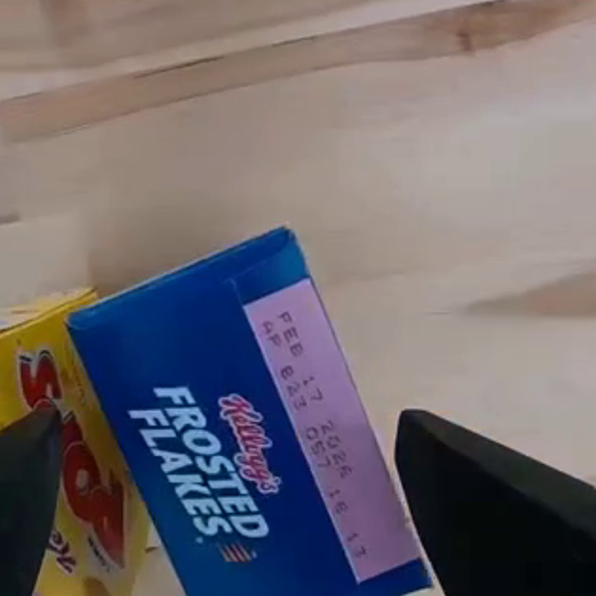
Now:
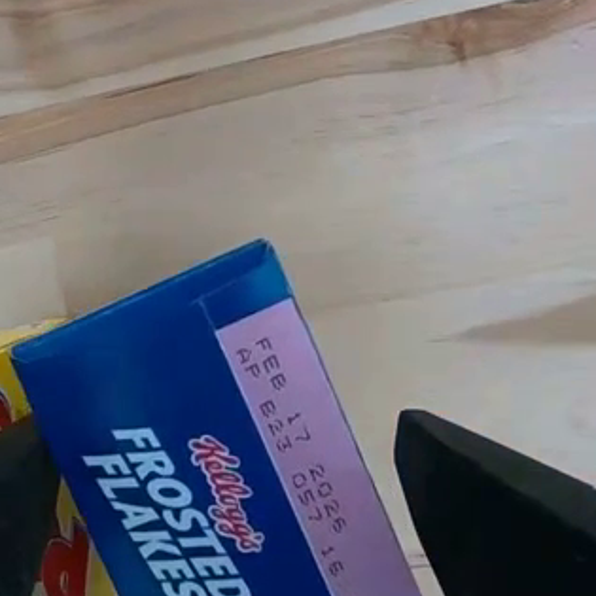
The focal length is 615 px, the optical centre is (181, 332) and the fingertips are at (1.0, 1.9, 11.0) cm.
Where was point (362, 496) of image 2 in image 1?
[365, 447]
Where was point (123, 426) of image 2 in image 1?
[164, 385]
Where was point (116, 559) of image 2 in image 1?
[155, 497]
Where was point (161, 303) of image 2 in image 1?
[198, 281]
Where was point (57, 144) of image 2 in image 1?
[87, 121]
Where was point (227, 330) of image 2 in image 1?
[254, 305]
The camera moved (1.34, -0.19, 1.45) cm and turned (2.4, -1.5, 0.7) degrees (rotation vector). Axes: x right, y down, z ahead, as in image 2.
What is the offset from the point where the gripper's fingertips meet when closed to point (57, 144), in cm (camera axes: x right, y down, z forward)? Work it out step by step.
Same point in image 1: (87, 121)
Lens distortion: small
Corrected for the turn = (87, 121) rotated by (-2.4, 1.5, -0.7) degrees = (102, 151)
Shift in x = 102 - 57 = 45 px
Pixels from centre = 102 - 181 = -79 px
Depth = (focal length × move right - pixels from centre × move ahead) / shift = (615 × 1.34 - (-79) × 1.45) / 45 = (824.1 - (-114.55)) / 45 = 938.65 / 45 = 20.9 cm
Right of the camera = (x - centre x) × depth / focal length = (57 - 181) × 20.9 / 615 = -4.2 cm
Down from the camera = (y - centre y) × depth / focal length = (144 - 332) × 20.9 / 615 = -6.4 cm
Offset = (right, down, depth) - fingertips = (-4.2, -6.4, 20.9) - (1.0, 1.9, 11.0) = (-5.2, -8.3, 9.9) cm
If I closed now, would that point be between the fingertips? no
